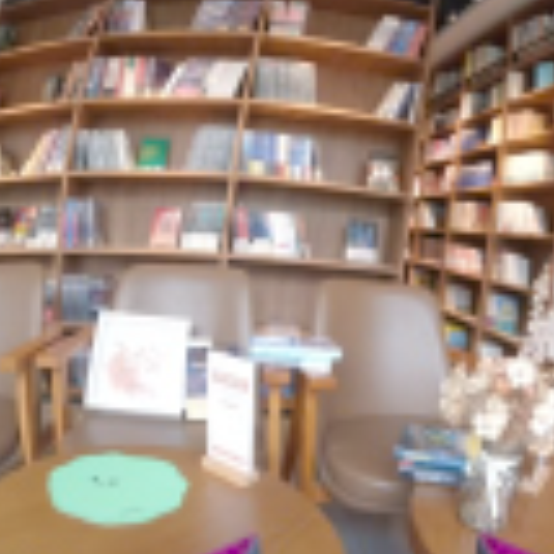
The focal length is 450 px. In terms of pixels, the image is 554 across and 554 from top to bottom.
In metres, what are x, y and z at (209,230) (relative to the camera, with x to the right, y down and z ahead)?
(-0.339, -0.239, 2.242)

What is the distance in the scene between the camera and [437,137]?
464.3 cm

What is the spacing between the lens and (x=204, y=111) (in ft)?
7.455

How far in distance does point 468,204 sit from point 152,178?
2765 millimetres

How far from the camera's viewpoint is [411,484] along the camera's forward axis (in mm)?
917

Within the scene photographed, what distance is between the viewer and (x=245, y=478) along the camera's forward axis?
0.708m

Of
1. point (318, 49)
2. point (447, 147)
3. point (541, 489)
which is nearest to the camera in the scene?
point (541, 489)

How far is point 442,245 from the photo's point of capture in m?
4.438

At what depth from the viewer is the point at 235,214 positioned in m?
2.243

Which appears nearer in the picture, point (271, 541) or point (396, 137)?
point (271, 541)

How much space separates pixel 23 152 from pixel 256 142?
1423mm

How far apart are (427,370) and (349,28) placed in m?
2.056

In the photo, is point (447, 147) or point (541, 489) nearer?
point (541, 489)

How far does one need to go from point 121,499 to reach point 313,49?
2219mm

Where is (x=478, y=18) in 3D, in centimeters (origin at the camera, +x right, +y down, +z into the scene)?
(151.6, -232.9, 312.9)

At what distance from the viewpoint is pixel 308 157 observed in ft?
7.218

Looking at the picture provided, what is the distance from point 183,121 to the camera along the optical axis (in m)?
2.394

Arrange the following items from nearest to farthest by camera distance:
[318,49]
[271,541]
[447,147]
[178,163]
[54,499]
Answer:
1. [271,541]
2. [54,499]
3. [318,49]
4. [178,163]
5. [447,147]

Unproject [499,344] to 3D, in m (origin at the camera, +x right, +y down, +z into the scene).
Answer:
(1.756, 0.493, 3.269)

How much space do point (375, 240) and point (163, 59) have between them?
5.193ft

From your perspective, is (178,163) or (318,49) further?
(178,163)

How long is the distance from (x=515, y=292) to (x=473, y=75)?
2.141 m

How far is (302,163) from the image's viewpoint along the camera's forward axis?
7.228 ft
